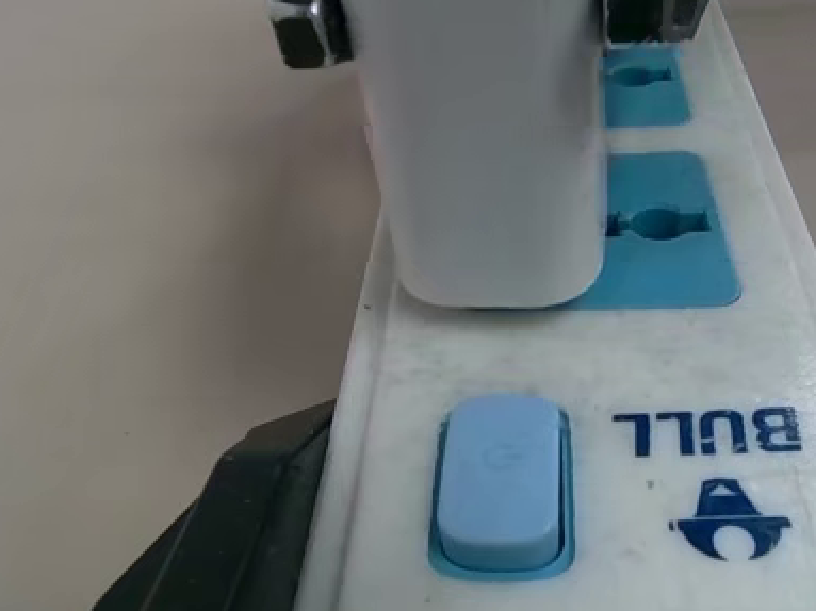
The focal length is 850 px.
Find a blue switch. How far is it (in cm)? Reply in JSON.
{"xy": [503, 484], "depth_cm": 7.5}
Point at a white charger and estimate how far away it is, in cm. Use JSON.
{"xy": [469, 88], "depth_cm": 7.4}
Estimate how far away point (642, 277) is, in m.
0.099
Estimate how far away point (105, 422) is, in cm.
13.0
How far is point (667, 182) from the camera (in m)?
0.113
